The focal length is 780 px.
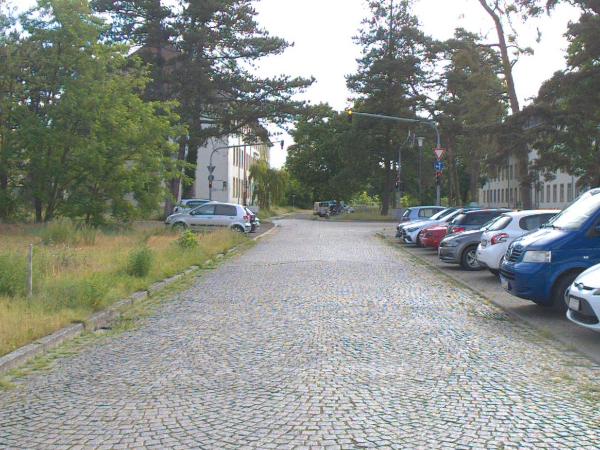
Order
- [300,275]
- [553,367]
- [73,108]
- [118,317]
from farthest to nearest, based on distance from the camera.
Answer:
[73,108], [300,275], [118,317], [553,367]

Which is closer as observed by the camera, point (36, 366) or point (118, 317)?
point (36, 366)

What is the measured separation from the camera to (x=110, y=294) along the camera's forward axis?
39.8 ft

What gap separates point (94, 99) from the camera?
30.8 meters

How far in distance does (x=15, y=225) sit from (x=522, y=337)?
84.4 ft

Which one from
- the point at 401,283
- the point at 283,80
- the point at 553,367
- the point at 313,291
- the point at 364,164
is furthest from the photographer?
the point at 364,164

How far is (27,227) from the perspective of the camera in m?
30.5

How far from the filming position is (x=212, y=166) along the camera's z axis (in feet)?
244

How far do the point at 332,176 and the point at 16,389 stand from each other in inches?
2745

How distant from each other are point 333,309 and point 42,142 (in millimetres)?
22404

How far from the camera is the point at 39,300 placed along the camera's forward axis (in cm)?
1093

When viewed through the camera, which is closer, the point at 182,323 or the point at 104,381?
the point at 104,381

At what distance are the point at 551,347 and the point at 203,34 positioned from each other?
1689 inches

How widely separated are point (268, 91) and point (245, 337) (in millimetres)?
47954

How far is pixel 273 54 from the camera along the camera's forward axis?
5689 centimetres

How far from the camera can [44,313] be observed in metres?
10.3

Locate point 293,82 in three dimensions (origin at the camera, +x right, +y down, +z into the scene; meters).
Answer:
(-0.47, -9.41, 54.24)

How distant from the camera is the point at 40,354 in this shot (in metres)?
8.65

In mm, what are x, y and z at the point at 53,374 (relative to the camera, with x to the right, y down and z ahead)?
(-2363, 1368, 7740)

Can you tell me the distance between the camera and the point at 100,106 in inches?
1254

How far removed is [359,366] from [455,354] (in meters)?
1.33

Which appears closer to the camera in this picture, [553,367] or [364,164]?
[553,367]

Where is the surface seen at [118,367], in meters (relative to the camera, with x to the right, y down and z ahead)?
(-1.75, 1.32, 7.78)
